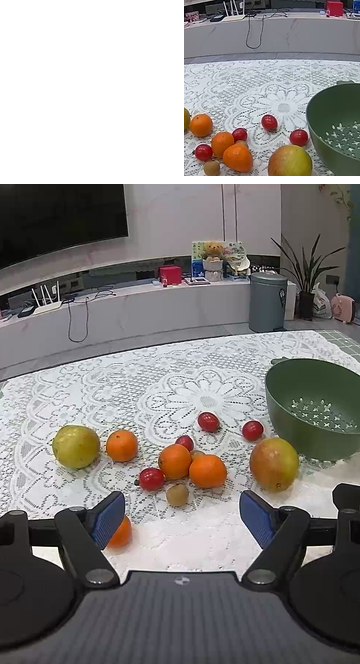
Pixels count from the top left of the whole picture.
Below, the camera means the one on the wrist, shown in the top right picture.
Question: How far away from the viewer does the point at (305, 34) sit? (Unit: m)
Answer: 1.805

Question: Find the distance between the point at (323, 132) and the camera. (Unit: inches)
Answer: 15.0

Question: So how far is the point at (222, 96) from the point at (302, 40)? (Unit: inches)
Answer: 55.0

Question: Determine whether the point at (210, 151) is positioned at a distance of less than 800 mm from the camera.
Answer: Yes

